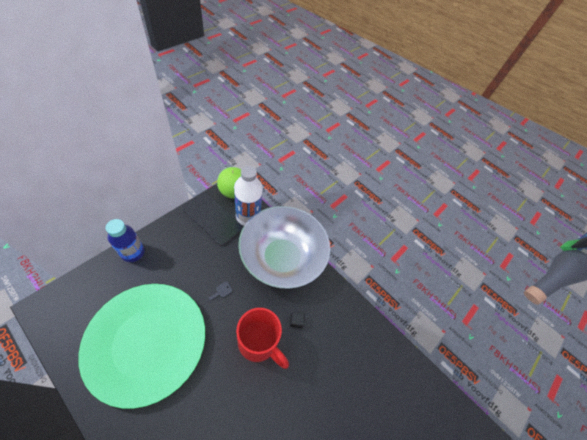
- which of the point at (325, 147) and the mug near (260, 336) does the camera see from farther away
A) the mug near (260, 336)
B) the point at (325, 147)
- B
- Seen from the camera, which is farther off, the bowl near (284, 247) or the point at (59, 405)?
A) the point at (59, 405)
B) the bowl near (284, 247)
- A
- How much distance separates the camera from the point at (529, 60)?
A) 198.1 centimeters
B) 305.8 centimeters
C) 128.3 centimeters
- A
